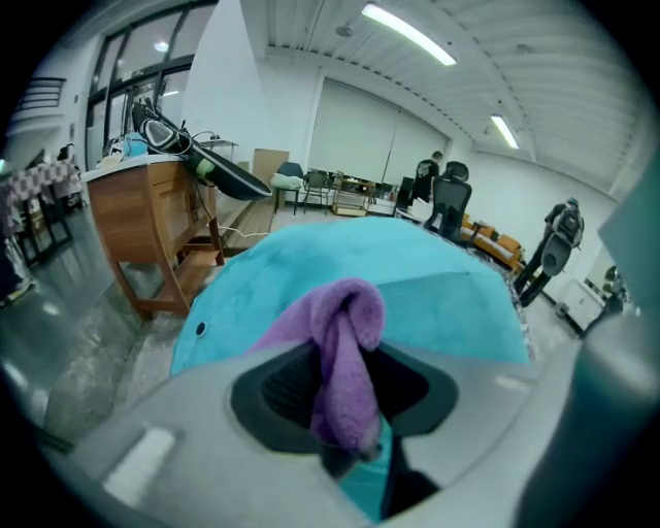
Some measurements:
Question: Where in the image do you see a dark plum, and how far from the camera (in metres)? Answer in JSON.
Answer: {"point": null, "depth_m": null}

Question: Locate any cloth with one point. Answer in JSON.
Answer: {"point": [344, 350]}

